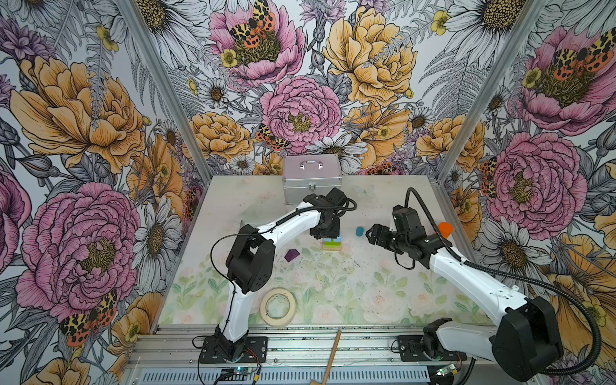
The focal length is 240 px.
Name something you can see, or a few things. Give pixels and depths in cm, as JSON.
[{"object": "masking tape roll", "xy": [271, 321], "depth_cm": 77.7}]
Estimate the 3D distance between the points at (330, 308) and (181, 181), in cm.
78.2
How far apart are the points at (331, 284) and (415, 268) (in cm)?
32.1
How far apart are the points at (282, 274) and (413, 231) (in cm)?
50.3
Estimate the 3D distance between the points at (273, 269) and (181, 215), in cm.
66.7
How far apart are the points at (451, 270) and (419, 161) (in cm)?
79.4
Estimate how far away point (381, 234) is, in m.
0.76
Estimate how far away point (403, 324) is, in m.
0.81
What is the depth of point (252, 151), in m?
1.15
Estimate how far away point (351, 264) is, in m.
0.94
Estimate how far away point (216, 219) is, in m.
1.06
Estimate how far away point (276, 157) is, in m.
1.18
